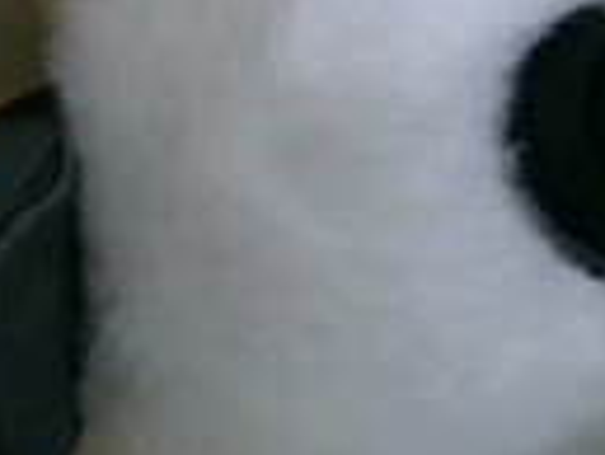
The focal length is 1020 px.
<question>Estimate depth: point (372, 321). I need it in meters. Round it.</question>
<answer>0.07 m</answer>
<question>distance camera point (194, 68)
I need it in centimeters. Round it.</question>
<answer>8 cm</answer>
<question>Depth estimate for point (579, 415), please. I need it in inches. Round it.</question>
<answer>3 in</answer>
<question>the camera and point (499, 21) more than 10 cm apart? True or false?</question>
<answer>false</answer>
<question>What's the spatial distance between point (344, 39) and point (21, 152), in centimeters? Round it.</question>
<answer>3 cm</answer>
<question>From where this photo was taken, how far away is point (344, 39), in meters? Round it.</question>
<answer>0.08 m</answer>
